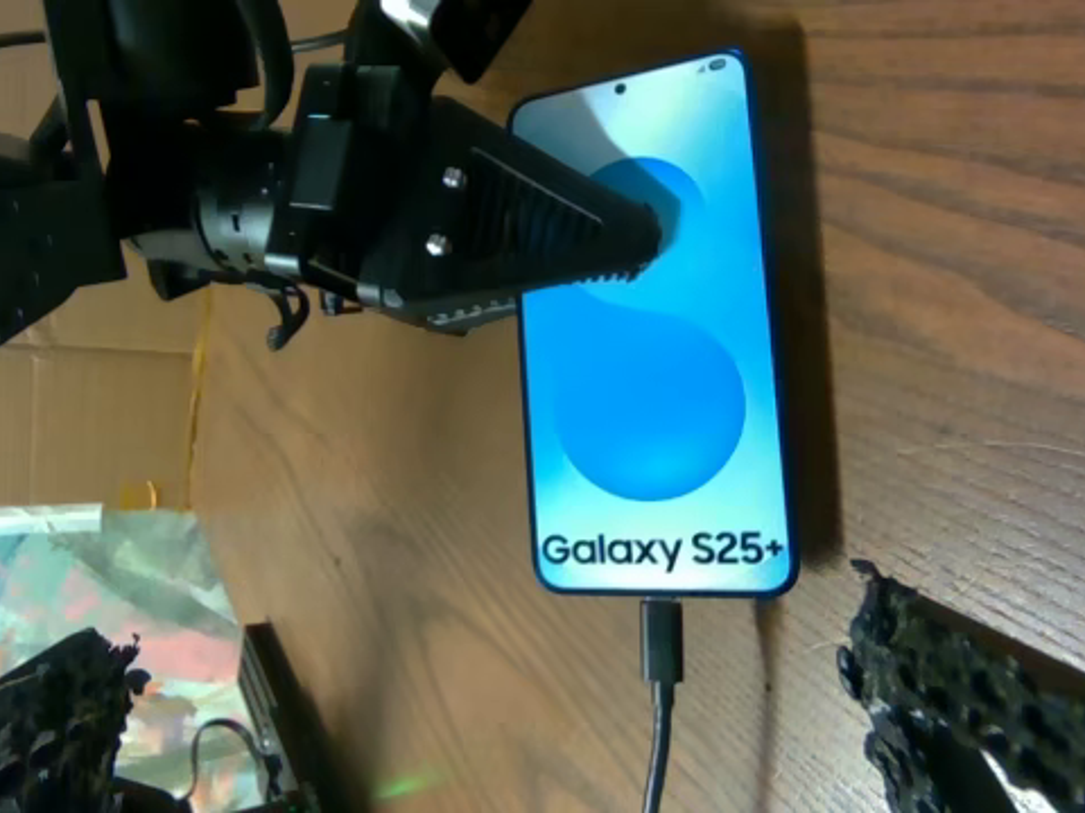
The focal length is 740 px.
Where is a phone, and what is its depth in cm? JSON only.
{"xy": [661, 511], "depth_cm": 20.7}
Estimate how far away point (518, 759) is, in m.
0.324
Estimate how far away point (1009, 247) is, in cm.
16.7
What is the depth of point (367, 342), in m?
0.474
